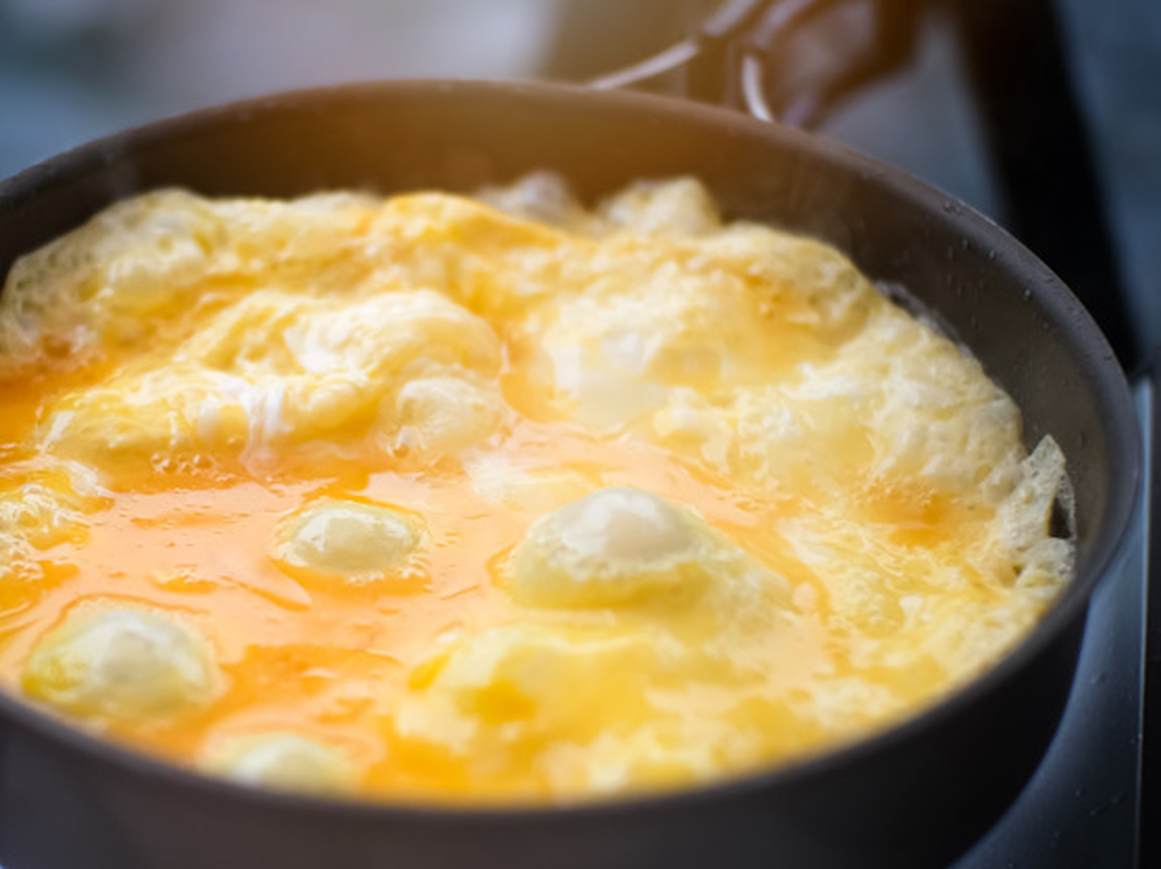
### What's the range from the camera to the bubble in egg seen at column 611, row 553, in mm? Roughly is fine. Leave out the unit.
310

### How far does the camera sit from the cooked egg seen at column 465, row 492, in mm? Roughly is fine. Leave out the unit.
343

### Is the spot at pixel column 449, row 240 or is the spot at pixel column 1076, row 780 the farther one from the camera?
spot at pixel column 449, row 240

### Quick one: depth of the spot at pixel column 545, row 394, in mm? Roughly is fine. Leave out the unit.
365

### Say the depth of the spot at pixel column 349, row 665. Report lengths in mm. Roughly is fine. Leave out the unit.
306

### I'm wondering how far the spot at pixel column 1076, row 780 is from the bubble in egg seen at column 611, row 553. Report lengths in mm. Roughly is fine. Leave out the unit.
78

